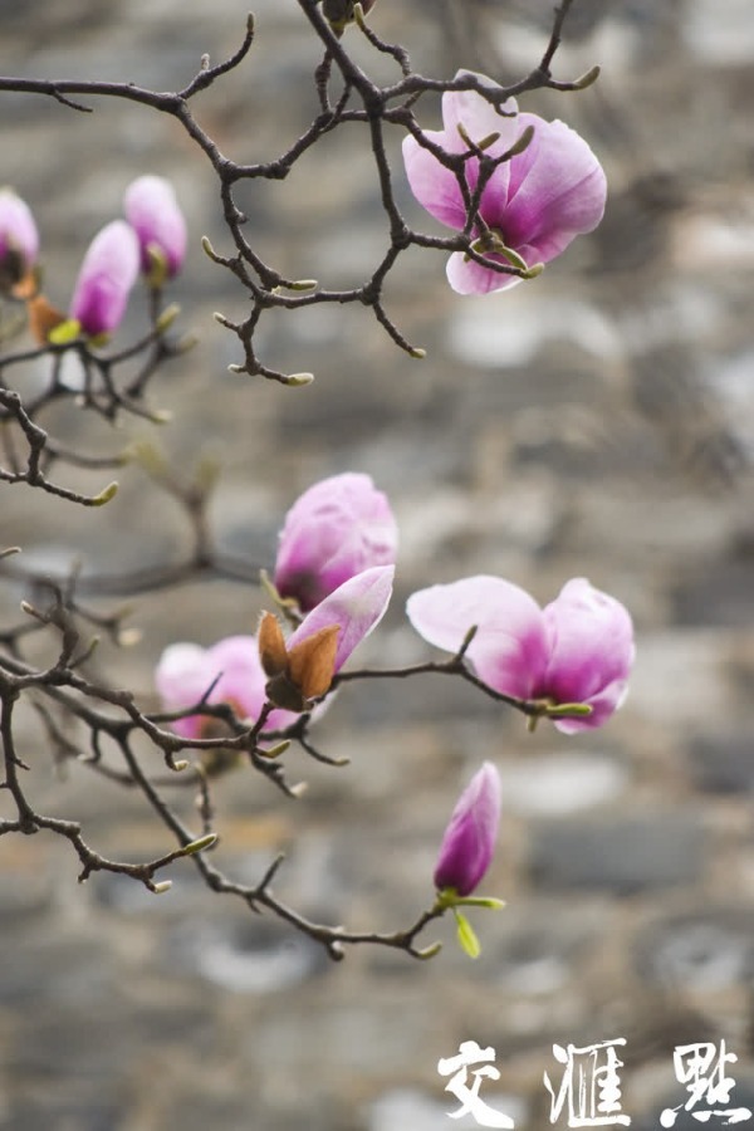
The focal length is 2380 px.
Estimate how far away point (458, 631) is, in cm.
88.4
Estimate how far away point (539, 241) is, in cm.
80.5
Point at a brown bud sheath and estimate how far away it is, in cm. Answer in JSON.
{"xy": [314, 661], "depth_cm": 80.6}
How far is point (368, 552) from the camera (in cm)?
90.2
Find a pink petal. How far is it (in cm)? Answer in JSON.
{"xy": [588, 652], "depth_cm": 87.6}
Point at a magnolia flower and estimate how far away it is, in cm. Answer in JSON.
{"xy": [534, 642], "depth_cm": 88.3}
